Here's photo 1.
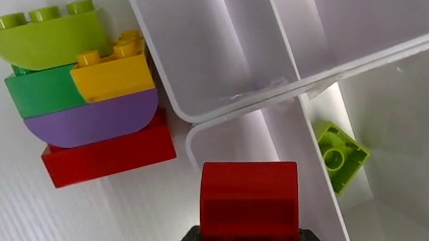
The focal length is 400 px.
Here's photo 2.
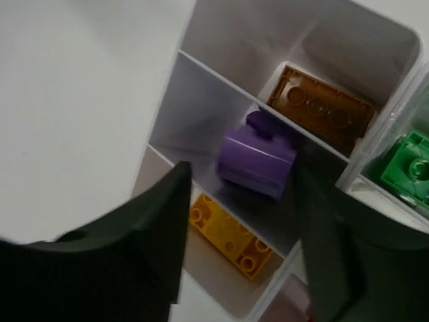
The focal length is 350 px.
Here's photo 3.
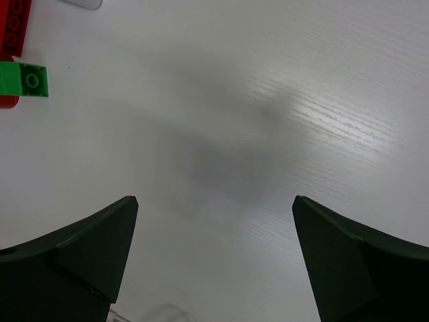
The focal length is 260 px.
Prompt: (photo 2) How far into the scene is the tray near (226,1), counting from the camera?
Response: about 168 millimeters

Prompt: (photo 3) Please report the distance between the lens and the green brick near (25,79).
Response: about 252 millimeters

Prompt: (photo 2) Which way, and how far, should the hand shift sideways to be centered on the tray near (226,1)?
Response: 8 millimeters to the left

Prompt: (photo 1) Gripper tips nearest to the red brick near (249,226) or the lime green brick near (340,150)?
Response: the red brick

